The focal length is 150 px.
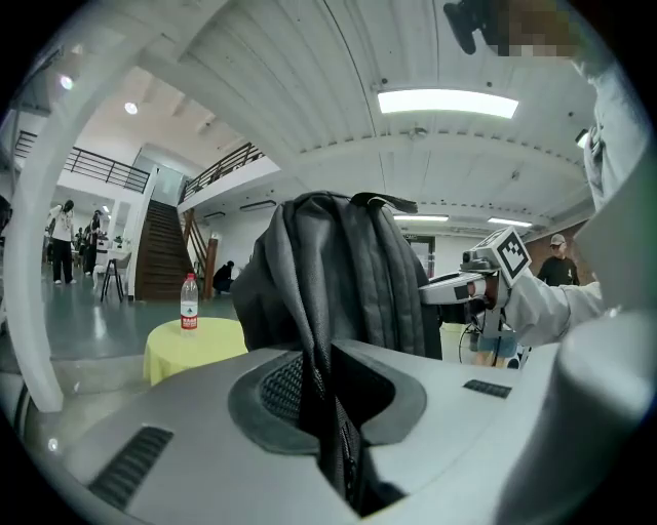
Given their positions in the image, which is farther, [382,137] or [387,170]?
[387,170]

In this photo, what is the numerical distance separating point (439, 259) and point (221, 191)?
21.024ft

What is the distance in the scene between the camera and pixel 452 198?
262.5cm

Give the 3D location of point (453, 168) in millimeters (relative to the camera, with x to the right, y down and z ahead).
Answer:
(1985, -1487, 1798)

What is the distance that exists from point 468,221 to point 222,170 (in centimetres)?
695.4

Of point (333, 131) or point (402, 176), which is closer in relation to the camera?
point (333, 131)

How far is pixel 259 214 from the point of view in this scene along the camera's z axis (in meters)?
3.956

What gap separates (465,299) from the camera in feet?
0.546

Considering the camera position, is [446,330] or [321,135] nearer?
[321,135]

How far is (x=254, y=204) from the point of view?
3.325 m

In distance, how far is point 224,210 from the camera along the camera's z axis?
4236 millimetres

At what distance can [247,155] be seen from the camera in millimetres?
2863

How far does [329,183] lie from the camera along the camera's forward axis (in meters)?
2.854

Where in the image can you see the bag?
(338, 272)

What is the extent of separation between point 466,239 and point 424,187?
3267 millimetres

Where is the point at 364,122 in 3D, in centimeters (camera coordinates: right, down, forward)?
(44.8, -164.9, 141.1)

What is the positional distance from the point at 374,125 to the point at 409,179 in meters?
1.324

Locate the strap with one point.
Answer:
[326, 410]

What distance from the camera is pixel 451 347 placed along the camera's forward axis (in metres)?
2.190
